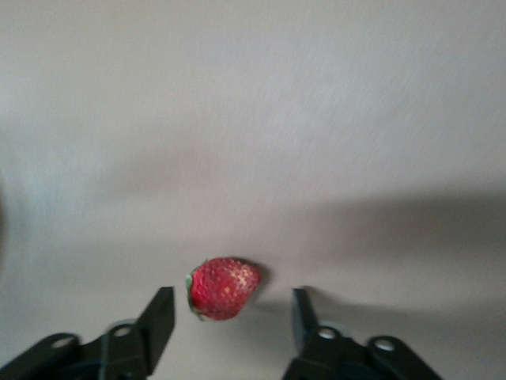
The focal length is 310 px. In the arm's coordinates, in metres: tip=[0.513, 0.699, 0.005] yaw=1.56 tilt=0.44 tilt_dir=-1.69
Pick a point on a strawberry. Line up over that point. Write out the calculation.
Strawberry: pixel (222, 284)
Going straight down, the gripper lands at: (234, 302)
Gap right in the image ≈ -0.001 m
Gap up in the image ≈ 0.013 m
Image right, in the arm's axes = (cos(yaw), sin(yaw)) = (cos(1.56), sin(1.56)) = (0.011, 1.000)
Image up, in the arm's axes = (-sin(yaw), cos(yaw)) = (-1.000, 0.011)
Move = gap right × image right + gap up × image up = -0.001 × (0.011, 1.000) + 0.013 × (-1.000, 0.011) = (-0.013, -0.001) m
New position = tip + move = (0.513, 0.699) + (-0.013, -0.001) = (0.500, 0.698) m
Length of the move = √((-0.013)² + (-0.001)²) = 0.013 m
Lined up to begin with (within 0.02 m)? 0.013 < 0.02, so yes
